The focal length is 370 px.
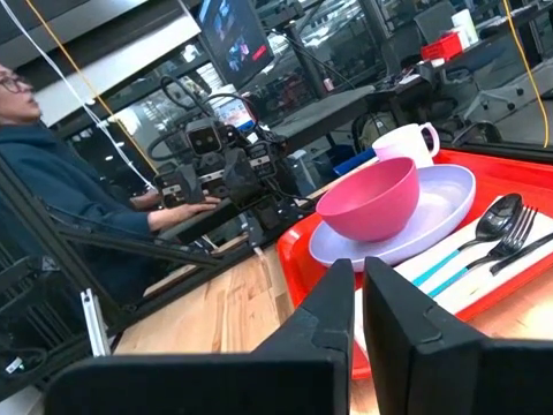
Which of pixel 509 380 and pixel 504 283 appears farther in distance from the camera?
pixel 504 283

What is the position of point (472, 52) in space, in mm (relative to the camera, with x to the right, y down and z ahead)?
(1359, -1075, 2459)

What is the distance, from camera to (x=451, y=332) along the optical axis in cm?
6.0

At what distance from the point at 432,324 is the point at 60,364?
0.936 m

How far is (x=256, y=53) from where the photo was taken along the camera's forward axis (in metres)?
1.215

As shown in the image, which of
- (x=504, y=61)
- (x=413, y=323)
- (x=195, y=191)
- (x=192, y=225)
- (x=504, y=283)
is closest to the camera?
(x=413, y=323)

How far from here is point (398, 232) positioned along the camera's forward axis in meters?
0.485

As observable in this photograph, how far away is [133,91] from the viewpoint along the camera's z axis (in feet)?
12.098

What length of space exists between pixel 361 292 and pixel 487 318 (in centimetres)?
13.9

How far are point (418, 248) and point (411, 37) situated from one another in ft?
11.020

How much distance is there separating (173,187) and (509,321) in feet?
1.569

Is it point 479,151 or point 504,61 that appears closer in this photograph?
point 479,151

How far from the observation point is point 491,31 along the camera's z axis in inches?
99.83

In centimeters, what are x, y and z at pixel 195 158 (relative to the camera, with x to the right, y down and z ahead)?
(-12.8, -7.8, 62.0)

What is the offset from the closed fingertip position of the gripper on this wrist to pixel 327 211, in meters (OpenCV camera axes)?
(0.053, -0.013, 0.432)

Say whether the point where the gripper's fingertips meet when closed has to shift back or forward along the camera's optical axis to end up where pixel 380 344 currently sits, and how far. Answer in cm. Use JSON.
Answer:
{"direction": "back", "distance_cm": 3.1}

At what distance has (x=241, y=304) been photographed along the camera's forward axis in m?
0.597

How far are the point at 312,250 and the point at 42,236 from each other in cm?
51.4

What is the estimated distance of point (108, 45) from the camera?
3.526m

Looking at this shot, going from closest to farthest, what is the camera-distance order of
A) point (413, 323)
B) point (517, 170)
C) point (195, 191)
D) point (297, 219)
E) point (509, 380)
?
point (509, 380) → point (413, 323) → point (517, 170) → point (195, 191) → point (297, 219)

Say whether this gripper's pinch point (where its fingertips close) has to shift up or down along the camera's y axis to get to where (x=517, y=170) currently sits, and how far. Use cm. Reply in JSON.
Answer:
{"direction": "up", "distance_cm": 6.9}

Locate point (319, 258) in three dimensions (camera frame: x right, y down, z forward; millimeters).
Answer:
(60, 70, 510)

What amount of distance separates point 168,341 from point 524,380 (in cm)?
65.1

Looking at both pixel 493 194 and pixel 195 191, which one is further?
pixel 195 191

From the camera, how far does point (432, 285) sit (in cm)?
36.8

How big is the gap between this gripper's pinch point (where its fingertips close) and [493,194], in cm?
45.4

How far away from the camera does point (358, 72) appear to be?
3721 mm
